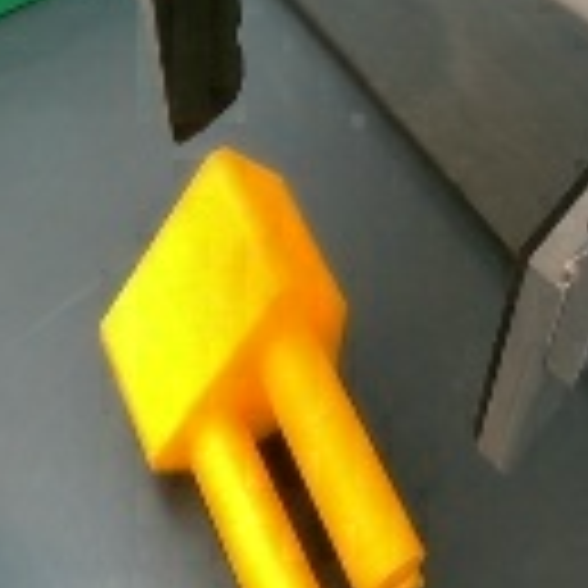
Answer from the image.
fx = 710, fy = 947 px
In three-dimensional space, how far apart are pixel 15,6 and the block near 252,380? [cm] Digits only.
21.9
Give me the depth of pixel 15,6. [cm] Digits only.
34.2
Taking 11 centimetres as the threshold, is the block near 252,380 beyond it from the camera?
yep
